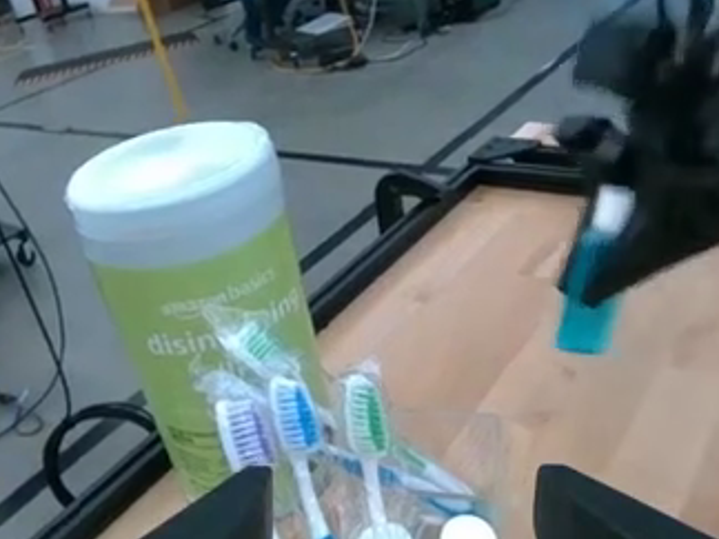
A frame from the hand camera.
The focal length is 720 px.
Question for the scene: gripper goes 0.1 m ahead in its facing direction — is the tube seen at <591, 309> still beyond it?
yep
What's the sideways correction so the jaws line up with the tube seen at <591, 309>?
Roughly 130 mm right.
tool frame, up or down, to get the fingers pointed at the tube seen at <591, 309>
The gripper should go down.
